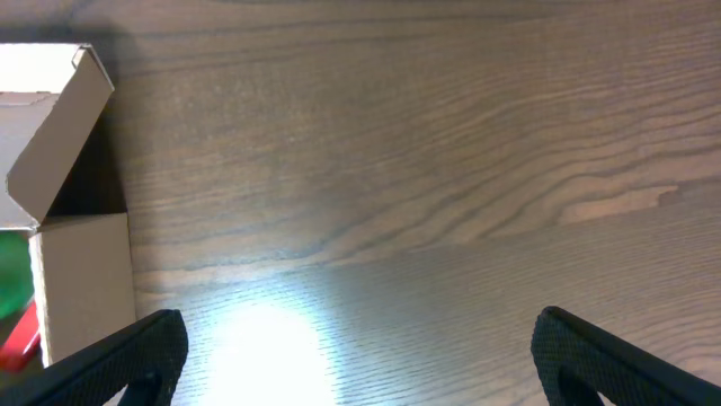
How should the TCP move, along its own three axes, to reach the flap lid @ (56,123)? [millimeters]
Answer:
left 199 mm, up 19 mm, forward 165 mm
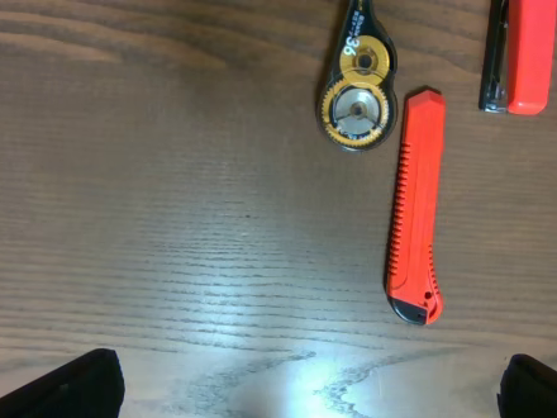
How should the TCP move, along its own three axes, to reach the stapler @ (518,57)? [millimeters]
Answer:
right 112 mm, up 58 mm, forward 166 mm
